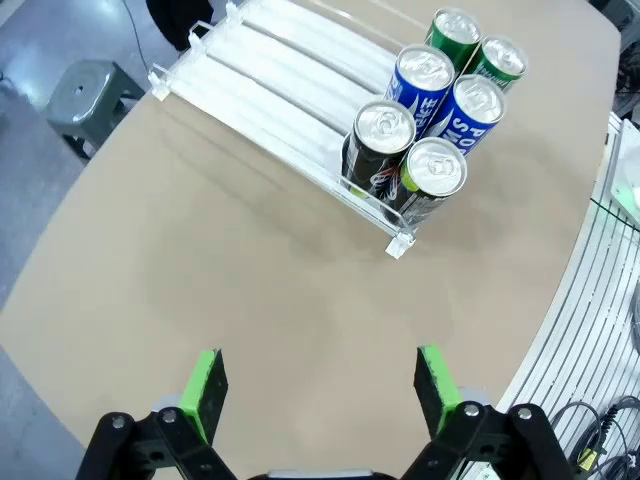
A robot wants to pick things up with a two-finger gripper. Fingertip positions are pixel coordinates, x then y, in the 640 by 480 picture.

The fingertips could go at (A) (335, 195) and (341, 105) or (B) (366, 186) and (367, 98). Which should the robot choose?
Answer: B

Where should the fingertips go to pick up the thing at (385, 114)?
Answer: [[330, 147], [419, 127]]

